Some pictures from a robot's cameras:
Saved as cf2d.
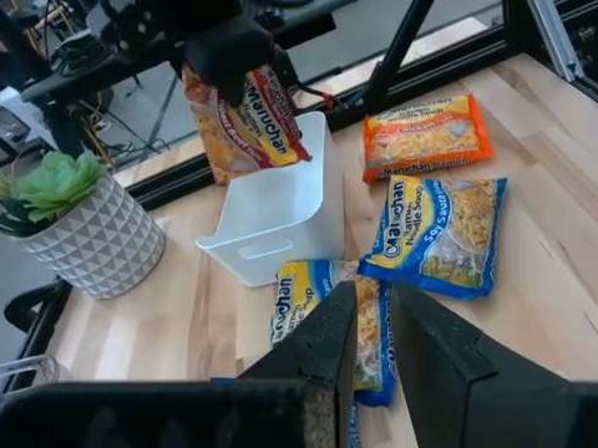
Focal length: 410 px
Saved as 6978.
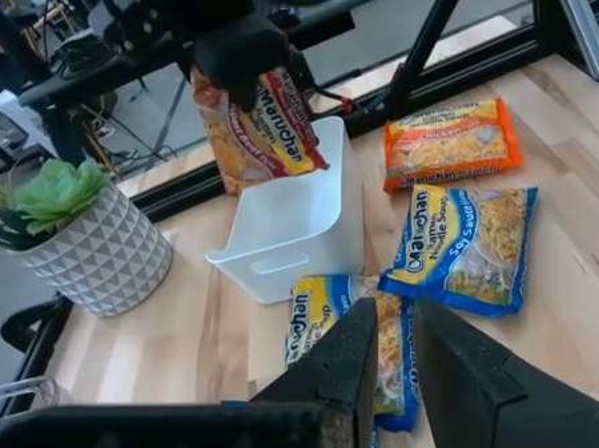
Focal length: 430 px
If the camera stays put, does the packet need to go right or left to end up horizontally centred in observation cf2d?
Left

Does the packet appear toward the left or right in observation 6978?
Right

